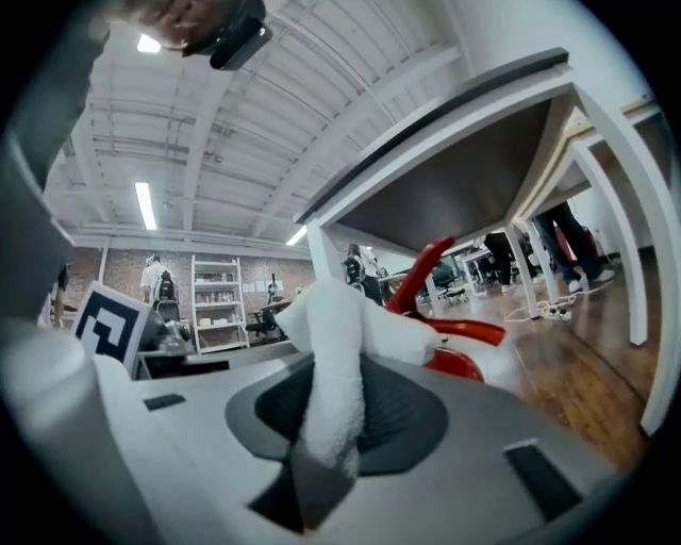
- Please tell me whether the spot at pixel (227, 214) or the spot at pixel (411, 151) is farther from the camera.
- the spot at pixel (227, 214)
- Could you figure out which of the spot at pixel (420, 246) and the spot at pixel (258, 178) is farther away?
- the spot at pixel (258, 178)
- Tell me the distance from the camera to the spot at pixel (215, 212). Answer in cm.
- 294 cm
